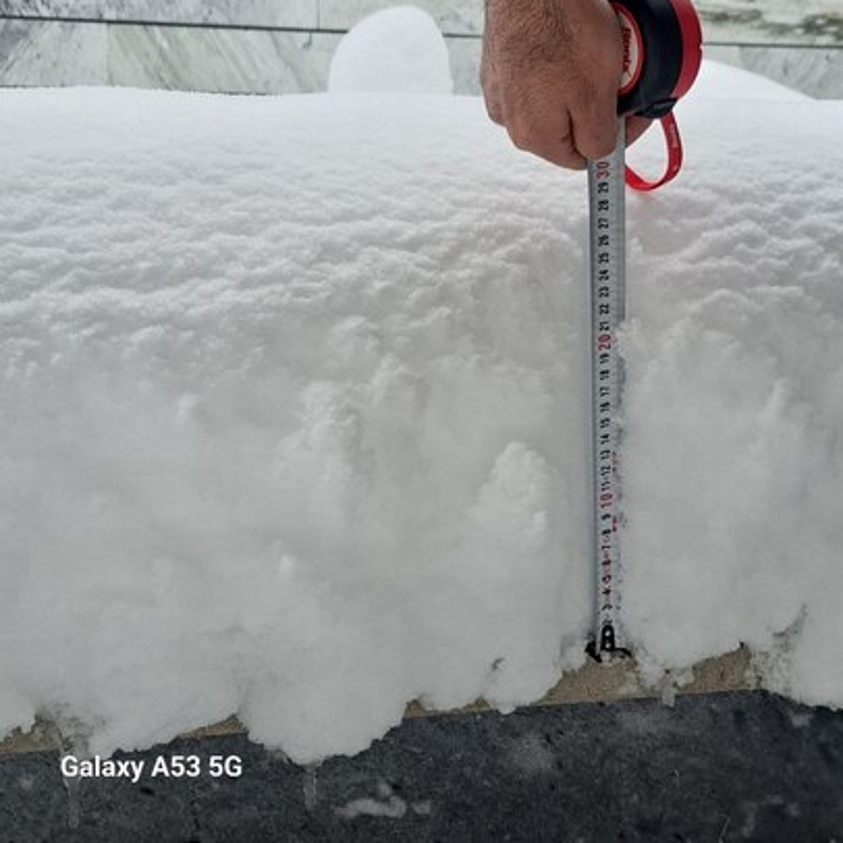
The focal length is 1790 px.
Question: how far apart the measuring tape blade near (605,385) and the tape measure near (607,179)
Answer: 13 centimetres

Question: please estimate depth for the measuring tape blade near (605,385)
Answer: 109 centimetres

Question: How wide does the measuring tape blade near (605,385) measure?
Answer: 2 centimetres

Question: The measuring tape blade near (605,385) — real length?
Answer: 33 centimetres

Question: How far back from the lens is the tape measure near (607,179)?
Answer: 109 centimetres

